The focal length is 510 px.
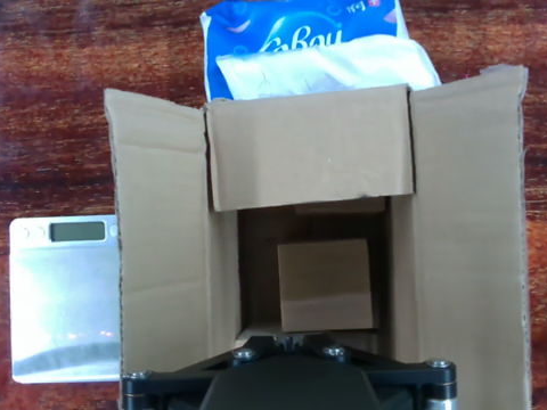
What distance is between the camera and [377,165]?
0.26 m

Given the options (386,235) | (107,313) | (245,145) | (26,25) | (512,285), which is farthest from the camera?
(26,25)

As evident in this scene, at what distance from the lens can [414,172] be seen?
0.26 m

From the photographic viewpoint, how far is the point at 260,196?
0.864 ft

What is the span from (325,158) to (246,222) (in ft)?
0.48

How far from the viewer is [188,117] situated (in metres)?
0.26

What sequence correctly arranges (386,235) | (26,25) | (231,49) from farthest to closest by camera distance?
1. (26,25)
2. (231,49)
3. (386,235)

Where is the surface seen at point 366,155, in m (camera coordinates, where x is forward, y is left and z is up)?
(0.263, -0.048, 0.025)

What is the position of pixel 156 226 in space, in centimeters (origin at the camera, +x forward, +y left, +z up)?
(23.7, 5.3, -1.0)

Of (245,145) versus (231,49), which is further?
(231,49)

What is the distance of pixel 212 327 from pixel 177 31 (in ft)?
0.83

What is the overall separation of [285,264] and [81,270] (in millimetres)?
164

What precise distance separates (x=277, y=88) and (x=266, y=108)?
0.327ft

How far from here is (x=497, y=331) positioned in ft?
0.74

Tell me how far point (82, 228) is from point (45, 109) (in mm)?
102

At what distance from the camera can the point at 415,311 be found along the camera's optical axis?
0.860 feet

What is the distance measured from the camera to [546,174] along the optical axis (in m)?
0.39

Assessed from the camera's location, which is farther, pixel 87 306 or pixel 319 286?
pixel 87 306

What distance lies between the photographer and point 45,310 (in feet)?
1.31

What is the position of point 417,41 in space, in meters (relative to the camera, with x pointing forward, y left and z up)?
(0.402, -0.113, 0.128)

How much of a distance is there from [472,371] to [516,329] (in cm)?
3.1

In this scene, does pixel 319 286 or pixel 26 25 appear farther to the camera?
pixel 26 25

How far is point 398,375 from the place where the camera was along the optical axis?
131 millimetres
